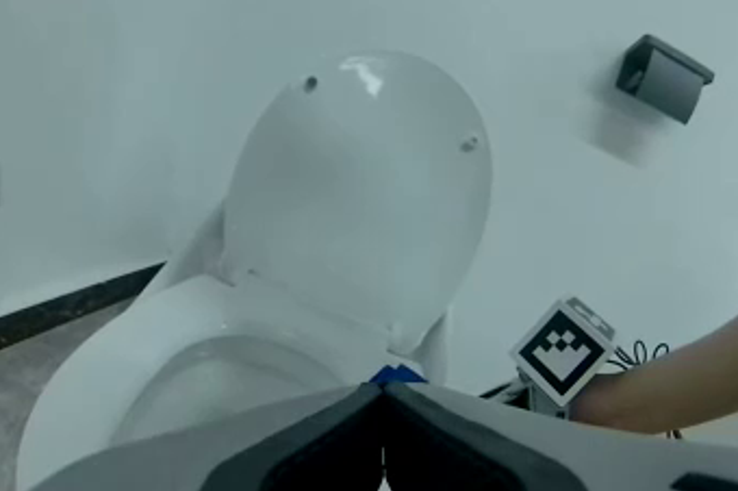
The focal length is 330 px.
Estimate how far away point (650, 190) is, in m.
0.625
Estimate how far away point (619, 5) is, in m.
0.558
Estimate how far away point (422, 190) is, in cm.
46.2
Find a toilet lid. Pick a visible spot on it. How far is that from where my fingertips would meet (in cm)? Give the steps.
Where the fingertips would meet: at (387, 371), depth ≈ 11.0 cm
Toilet lid: at (357, 200), depth ≈ 47.4 cm
Forward = object depth − fingertip depth = 47.4 − 11.0 = 36.4 cm
Right of the fingertips ≈ -2.0 cm
Down from the fingertips ≈ -8.2 cm
Distance = √(forward² + right² + down²) = √(36.4² + (-2.0)² + (-8.2)²) = 37.4 cm
